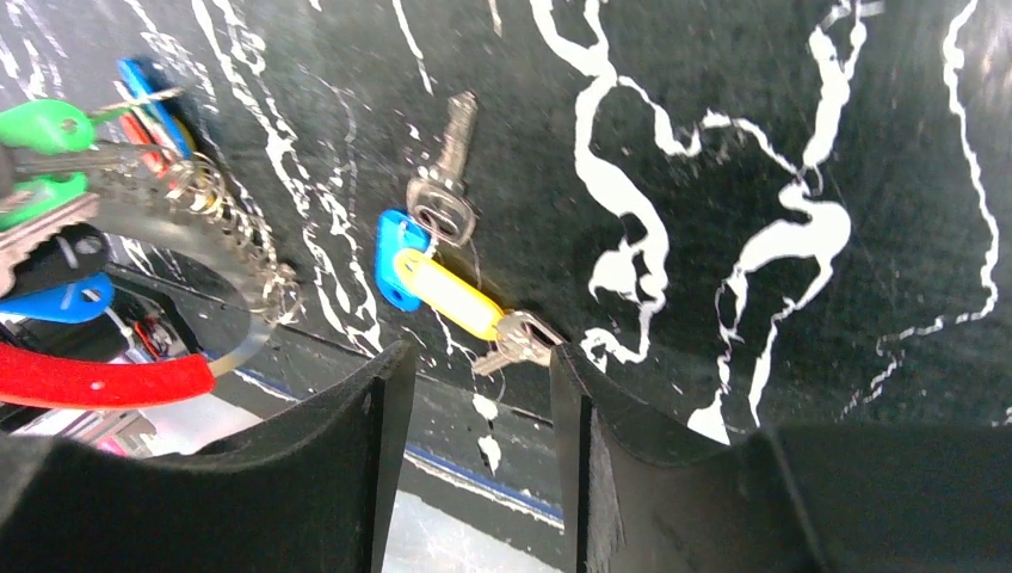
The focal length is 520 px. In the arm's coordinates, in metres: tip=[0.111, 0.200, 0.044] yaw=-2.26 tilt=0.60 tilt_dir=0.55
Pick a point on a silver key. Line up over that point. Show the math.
Silver key: at (525, 340)
Spot straight below the gripper: (536, 290)
Offset right in the image: about -0.001 m
Offset up in the image: about -0.020 m
Image right, in the arm's axes = (cos(yaw), sin(yaw)) = (cos(-2.26), sin(-2.26)) = (-0.636, -0.772)
Image up, in the arm's axes = (-sin(yaw), cos(yaw)) = (0.772, -0.636)
Move = offset right * image right + offset up * image up = -0.001 * (-0.636, -0.772) + (-0.020) * (0.772, -0.636) = (-0.015, 0.013) m
New position = tip + move = (0.111, 0.200) + (-0.015, 0.013) = (0.096, 0.213) m
Distance to move = sqrt((-0.015)^2 + 0.013^2) = 0.01985 m
Lined up to begin with (within 0.02 m)? 0.01985 < 0.02, so yes
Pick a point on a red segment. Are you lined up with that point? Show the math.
Red segment: at (43, 381)
Spot straight below the gripper: (536, 290)
Offset right in the image: about -0.136 m
Offset up in the image: about -0.028 m
Image right, in the arm's axes = (cos(yaw), sin(yaw)) = (cos(-2.26), sin(-2.26)) = (-0.636, -0.772)
Image up, in the arm's axes = (-sin(yaw), cos(yaw)) = (0.772, -0.636)
Move = offset right * image right + offset up * image up = -0.136 * (-0.636, -0.772) + (-0.028) * (0.772, -0.636) = (0.065, 0.123) m
New position = tip + move = (0.111, 0.200) + (0.065, 0.123) = (0.176, 0.323) m
Distance to move = sqrt(0.065^2 + 0.123^2) = 0.139 m
Lined up (within 0.02 m)? 0.139 >= 0.02, so no
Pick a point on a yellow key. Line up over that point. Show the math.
Yellow key: at (455, 299)
Spot straight below the gripper: (536, 290)
Offset right in the image: about -0.030 m
Offset up in the image: about -0.013 m
Image right, in the arm's axes = (cos(yaw), sin(yaw)) = (cos(-2.26), sin(-2.26)) = (-0.636, -0.772)
Image up, in the arm's axes = (-sin(yaw), cos(yaw)) = (0.772, -0.636)
Move = offset right * image right + offset up * image up = -0.030 * (-0.636, -0.772) + (-0.013) * (0.772, -0.636) = (0.009, 0.031) m
New position = tip + move = (0.111, 0.200) + (0.009, 0.031) = (0.120, 0.231) m
Distance to move = sqrt(0.009^2 + 0.031^2) = 0.032 m
Lined up to begin with (within 0.02 m)? 0.032 >= 0.02, so no
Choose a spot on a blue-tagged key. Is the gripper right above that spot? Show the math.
Blue-tagged key: at (72, 303)
Spot straight below the gripper: (536, 290)
Offset right in the image: about -0.139 m
Offset up in the image: about -0.009 m
Image right, in the arm's axes = (cos(yaw), sin(yaw)) = (cos(-2.26), sin(-2.26)) = (-0.636, -0.772)
Image up, in the arm's axes = (-sin(yaw), cos(yaw)) = (0.772, -0.636)
Move = offset right * image right + offset up * image up = -0.139 * (-0.636, -0.772) + (-0.009) * (0.772, -0.636) = (0.081, 0.113) m
New position = tip + move = (0.111, 0.200) + (0.081, 0.113) = (0.192, 0.313) m
Distance to move = sqrt(0.081^2 + 0.113^2) = 0.139 m
Lined up (within 0.02 m)? 0.139 >= 0.02, so no
